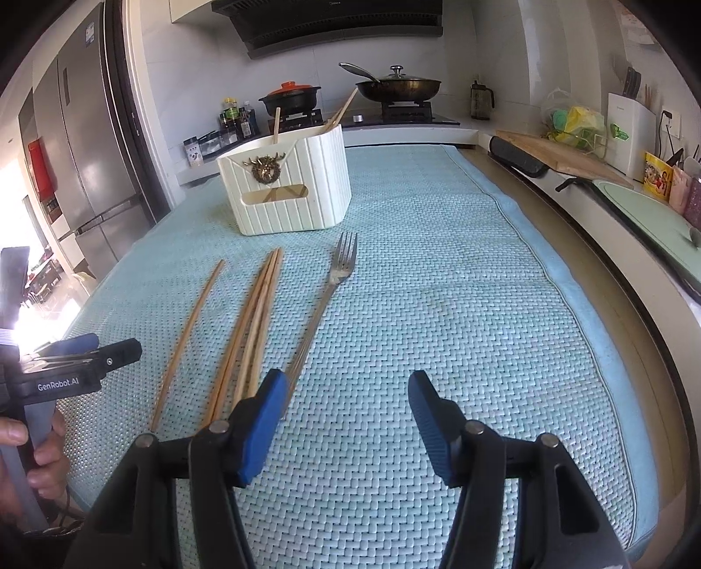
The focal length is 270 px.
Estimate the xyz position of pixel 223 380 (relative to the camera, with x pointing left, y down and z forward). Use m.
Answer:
(0.096, 0.060, 0.188)

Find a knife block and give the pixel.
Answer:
(631, 131)

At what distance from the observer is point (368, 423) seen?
6.15 inches

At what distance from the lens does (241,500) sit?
12.2 centimetres

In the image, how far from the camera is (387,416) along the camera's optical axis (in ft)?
0.517

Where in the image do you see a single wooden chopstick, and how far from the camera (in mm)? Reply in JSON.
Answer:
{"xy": [183, 338], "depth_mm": 228}

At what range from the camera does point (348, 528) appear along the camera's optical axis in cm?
10.8

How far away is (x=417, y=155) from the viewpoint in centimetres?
57.8

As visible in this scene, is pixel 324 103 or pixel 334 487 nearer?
pixel 334 487

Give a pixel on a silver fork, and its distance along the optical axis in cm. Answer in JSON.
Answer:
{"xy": [327, 298], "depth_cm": 24.6}

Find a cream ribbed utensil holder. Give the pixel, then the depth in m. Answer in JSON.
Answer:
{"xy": [287, 186], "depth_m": 0.308}

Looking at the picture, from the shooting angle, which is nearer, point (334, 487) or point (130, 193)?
point (334, 487)

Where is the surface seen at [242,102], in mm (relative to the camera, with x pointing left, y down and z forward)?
(528, -1017, 1005)

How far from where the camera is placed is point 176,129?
0.703 m

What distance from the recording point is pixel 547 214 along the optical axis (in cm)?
32.4

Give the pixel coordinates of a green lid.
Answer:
(649, 228)

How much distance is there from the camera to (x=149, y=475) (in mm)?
47

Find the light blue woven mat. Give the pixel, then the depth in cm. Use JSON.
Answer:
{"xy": [460, 307], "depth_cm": 21.3}

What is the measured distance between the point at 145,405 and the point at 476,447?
0.811 ft

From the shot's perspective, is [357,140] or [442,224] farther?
[357,140]

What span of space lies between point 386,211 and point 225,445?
1.153 feet

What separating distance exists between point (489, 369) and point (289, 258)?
23.2 cm

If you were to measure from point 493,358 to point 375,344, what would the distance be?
0.091m
